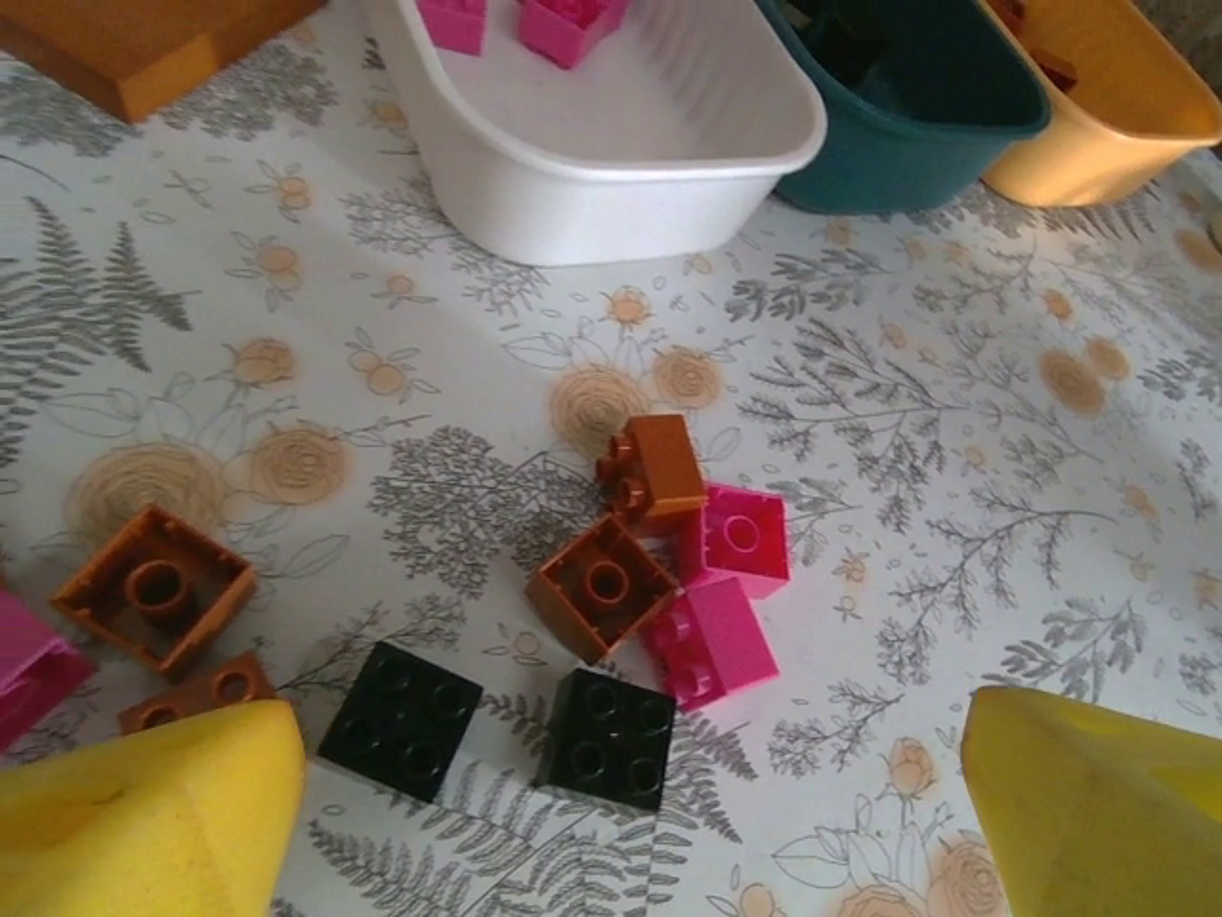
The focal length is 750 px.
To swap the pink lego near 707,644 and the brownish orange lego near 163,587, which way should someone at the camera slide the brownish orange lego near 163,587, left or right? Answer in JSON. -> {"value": "right"}
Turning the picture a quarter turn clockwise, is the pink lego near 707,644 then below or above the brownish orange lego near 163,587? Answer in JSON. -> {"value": "below"}
